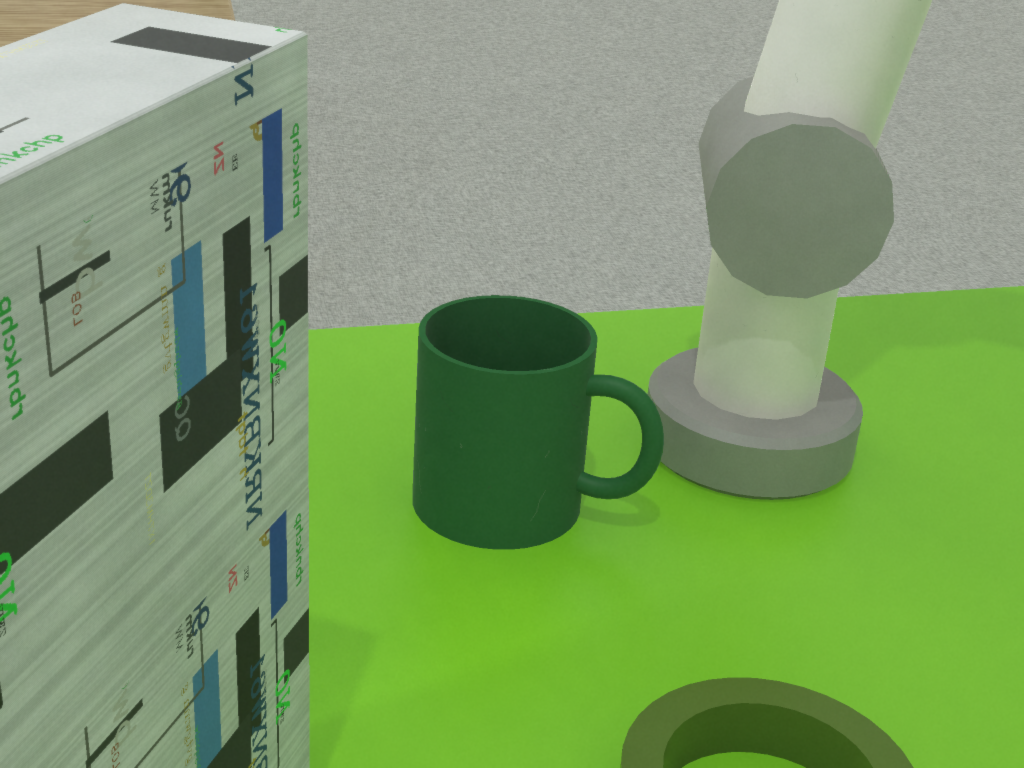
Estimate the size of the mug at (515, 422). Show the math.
Actual size ≈ 11.2 cm
Endpoints: (415, 419), (662, 428)
Apparent size = √((662 - 415)² + (428 - 419)²) = 247 px
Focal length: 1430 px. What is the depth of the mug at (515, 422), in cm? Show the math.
Depth = focal length × actual size / apparent size = 1430 × 11.2 / 247 = 64.8 cm
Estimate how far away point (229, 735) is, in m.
0.421
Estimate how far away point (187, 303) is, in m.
0.343
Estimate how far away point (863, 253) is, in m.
0.649
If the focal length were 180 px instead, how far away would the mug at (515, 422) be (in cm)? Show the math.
Depth = focal length × actual size / apparent size = 180 × 11.2 / 247 = 8.2 cm
